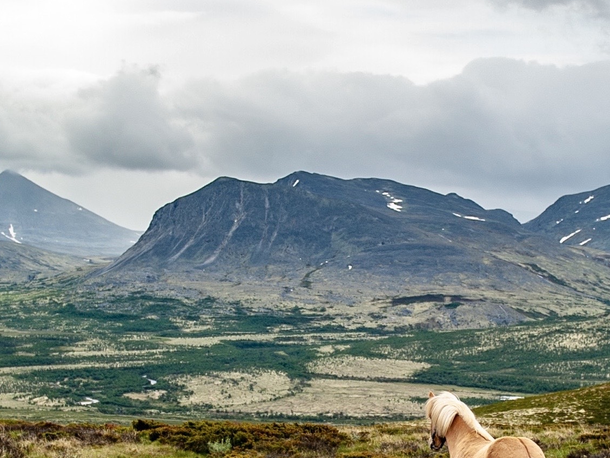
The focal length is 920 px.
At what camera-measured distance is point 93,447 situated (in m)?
24.7

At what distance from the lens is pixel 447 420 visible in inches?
500

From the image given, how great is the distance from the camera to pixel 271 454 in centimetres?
2359

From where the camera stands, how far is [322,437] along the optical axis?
31.1 metres

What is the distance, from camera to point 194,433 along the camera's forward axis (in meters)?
28.3

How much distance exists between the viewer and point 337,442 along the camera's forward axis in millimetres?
29512
